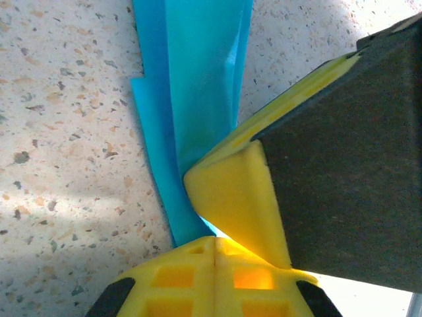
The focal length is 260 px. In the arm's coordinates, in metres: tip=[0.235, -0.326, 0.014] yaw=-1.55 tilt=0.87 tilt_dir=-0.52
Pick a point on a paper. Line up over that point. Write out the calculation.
Paper: pixel (198, 86)
Where the gripper would land: (214, 252)
Error right in the picture ≈ -0.010 m
Error up in the picture ≈ 0.061 m
Picture right, in the arm's axes = (cos(yaw), sin(yaw)) = (cos(-1.55), sin(-1.55)) = (0.021, -1.000)
Picture up, in the arm's axes = (-sin(yaw), cos(yaw)) = (1.000, 0.021)
Move = error right × picture right + error up × picture up = -0.010 × (0.021, -1.000) + 0.061 × (1.000, 0.021) = (0.061, 0.011) m
Target = tip + move = (0.235, -0.326) + (0.061, 0.011) = (0.296, -0.315) m
Distance to move = √(0.061² + 0.011²) = 0.062 m
Lined up to begin with (within 0.02 m)? 0.062 ≥ 0.02, so no
